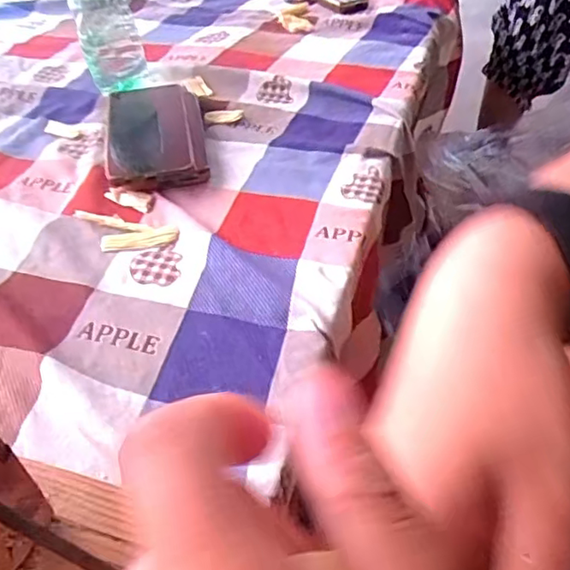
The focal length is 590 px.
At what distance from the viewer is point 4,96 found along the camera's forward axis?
67.2 cm

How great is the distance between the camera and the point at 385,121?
62.1cm

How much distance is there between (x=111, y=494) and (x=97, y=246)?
247 mm

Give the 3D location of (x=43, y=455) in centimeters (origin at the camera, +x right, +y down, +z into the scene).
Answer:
(-14.1, 9.9, 34.6)

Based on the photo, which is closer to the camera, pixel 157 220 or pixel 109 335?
pixel 109 335

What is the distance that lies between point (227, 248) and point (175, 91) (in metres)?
0.252

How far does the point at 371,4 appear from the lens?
2.894 feet

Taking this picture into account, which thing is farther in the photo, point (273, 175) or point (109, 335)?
point (273, 175)

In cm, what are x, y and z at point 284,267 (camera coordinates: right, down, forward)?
(0.0, -1.3, 45.4)

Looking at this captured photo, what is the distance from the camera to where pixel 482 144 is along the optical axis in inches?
37.16

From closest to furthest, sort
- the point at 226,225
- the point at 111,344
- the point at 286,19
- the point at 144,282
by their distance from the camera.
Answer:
the point at 111,344 → the point at 144,282 → the point at 226,225 → the point at 286,19

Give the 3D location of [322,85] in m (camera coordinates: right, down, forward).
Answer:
(0.042, -0.224, 0.666)

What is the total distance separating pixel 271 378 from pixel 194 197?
0.696 ft

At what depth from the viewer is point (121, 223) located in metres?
0.498

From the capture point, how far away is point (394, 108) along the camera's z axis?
0.636 meters

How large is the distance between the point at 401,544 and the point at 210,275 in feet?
1.110

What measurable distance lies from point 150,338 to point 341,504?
306 mm

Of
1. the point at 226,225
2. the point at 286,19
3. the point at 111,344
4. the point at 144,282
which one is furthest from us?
the point at 286,19

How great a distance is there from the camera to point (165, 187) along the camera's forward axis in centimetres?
53.0

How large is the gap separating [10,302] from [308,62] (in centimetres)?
48.3

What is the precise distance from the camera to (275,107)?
650 millimetres

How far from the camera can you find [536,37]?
916 millimetres

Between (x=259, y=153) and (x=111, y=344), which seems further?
(x=259, y=153)
